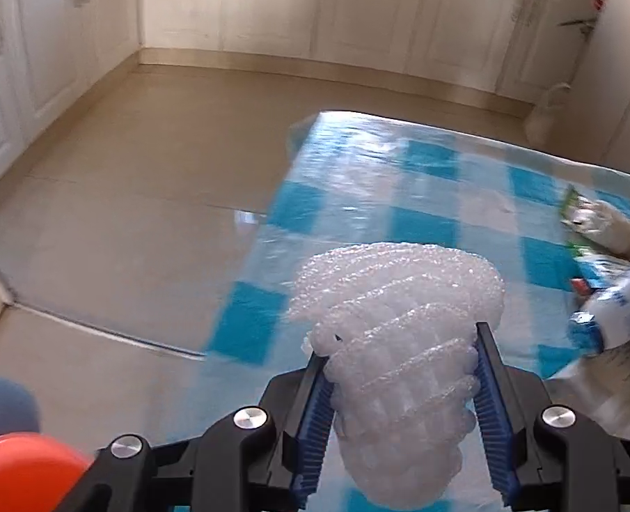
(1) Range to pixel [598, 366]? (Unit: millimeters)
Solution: 222
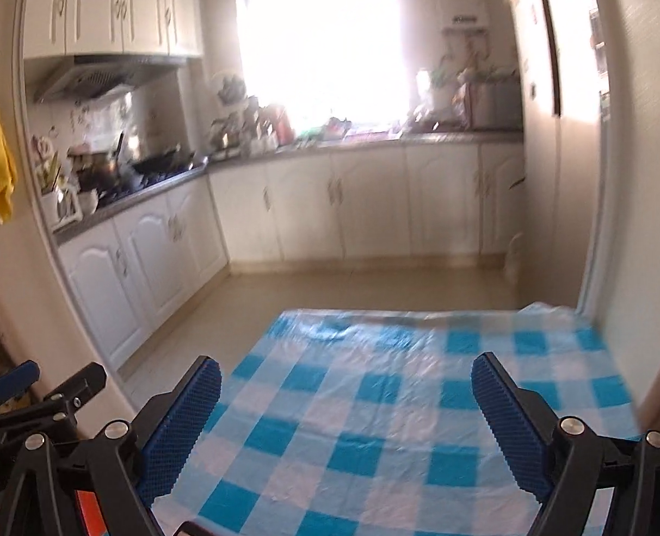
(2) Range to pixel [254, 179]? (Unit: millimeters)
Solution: 1949
